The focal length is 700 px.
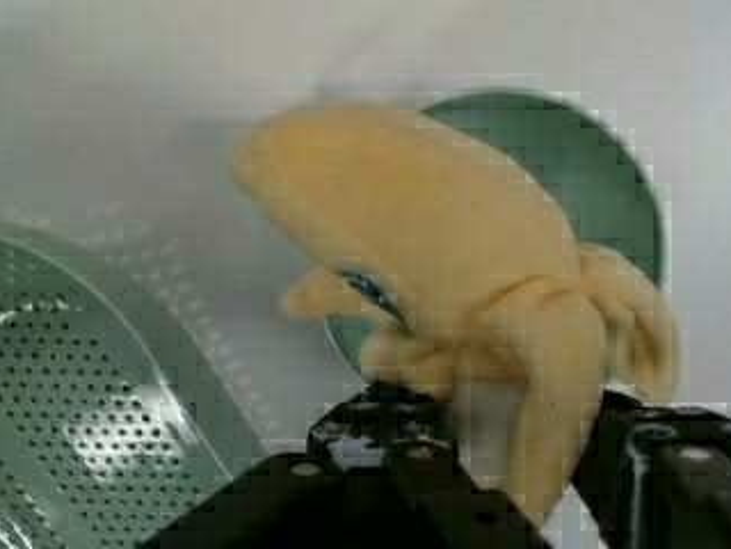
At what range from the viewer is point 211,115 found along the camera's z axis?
323 millimetres

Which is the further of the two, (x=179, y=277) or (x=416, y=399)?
(x=179, y=277)

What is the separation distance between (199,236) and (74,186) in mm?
64

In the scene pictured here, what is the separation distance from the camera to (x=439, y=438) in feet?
0.40

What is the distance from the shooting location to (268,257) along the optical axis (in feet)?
1.04

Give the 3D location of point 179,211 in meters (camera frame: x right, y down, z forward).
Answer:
(-0.085, -0.029, 0.320)

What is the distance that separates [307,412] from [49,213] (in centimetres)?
15.0

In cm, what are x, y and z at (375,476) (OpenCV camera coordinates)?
(0.2, 3.1, 11.0)

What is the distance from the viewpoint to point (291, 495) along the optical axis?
0.325 ft

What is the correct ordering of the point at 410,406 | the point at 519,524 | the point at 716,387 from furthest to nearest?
the point at 716,387
the point at 410,406
the point at 519,524

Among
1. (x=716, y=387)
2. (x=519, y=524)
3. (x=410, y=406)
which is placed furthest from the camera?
(x=716, y=387)

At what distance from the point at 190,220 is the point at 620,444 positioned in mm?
233

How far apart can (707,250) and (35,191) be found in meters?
0.31

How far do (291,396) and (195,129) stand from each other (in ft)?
0.43

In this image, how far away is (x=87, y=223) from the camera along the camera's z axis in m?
0.32

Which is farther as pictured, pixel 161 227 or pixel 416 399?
pixel 161 227

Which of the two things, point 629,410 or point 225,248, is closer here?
point 629,410

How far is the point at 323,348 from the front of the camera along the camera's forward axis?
0.32m

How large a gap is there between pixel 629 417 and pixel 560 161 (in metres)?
0.19

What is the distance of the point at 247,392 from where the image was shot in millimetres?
317

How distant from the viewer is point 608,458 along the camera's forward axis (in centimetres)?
13.9

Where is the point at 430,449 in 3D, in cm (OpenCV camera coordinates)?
(1.1, 2.9, 11.5)

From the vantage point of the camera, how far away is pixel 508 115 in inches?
12.06
